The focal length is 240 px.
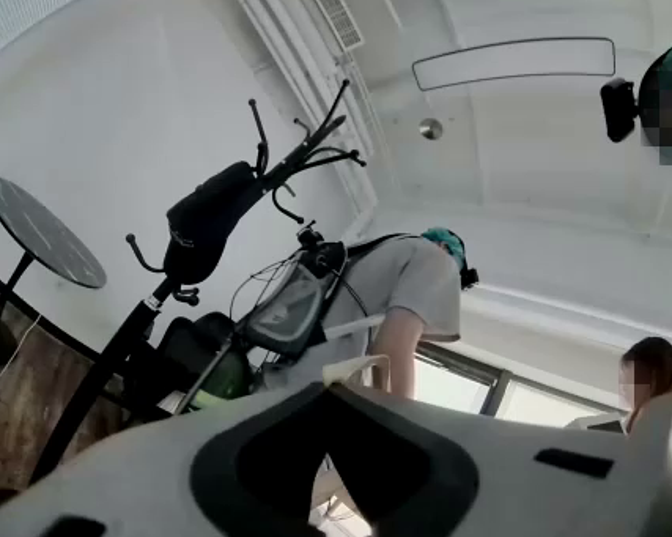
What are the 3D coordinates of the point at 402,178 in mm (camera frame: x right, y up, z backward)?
(809, 1090, -2748)

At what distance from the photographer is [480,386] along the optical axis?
1.723 metres

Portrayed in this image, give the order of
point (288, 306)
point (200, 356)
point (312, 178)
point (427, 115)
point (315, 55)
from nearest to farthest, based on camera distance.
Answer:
point (288, 306) → point (200, 356) → point (315, 55) → point (427, 115) → point (312, 178)

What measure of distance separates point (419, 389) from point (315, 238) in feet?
6.028

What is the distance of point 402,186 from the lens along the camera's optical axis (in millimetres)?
2842

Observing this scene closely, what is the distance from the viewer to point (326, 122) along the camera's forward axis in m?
0.624

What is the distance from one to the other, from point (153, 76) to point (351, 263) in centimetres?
204.8

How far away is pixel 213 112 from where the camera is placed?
158.7 centimetres

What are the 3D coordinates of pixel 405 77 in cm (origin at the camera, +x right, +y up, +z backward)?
(64.5, 172.2, -177.9)

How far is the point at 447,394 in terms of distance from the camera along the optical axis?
5.811 feet

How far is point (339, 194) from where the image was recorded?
9.120 feet

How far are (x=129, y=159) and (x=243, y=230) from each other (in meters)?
1.061

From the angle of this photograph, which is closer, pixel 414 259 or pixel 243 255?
pixel 414 259

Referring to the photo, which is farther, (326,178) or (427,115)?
(326,178)

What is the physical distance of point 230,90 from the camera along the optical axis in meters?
1.641

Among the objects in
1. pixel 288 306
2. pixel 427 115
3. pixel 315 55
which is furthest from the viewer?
pixel 427 115

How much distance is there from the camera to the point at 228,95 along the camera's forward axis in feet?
5.387

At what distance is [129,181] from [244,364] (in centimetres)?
166.2

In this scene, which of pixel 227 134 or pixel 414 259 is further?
pixel 227 134

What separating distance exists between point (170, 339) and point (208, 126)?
163.6 centimetres

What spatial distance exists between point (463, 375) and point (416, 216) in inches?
67.37

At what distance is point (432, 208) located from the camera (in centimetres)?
260.8

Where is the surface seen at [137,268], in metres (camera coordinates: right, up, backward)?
(-1.424, -0.001, -1.399)
